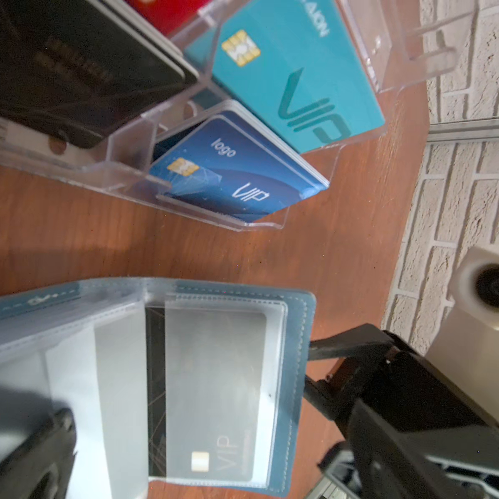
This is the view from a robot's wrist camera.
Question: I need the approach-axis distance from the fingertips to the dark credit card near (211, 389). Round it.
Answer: approximately 2 cm

